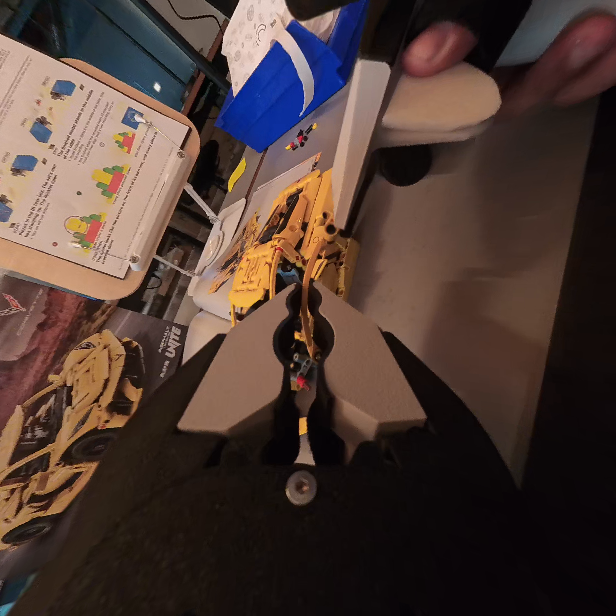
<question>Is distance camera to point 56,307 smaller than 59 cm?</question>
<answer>yes</answer>
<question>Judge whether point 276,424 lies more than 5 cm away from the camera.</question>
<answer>yes</answer>
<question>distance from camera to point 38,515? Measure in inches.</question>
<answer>14.2 in, roughly.</answer>
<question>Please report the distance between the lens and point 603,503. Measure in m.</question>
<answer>Depth: 0.085 m.</answer>
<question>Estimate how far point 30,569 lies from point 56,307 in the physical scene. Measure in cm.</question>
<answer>Roughly 36.0 cm in a straight line.</answer>
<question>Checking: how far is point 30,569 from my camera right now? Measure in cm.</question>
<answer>I'd estimate 35.4 cm.</answer>
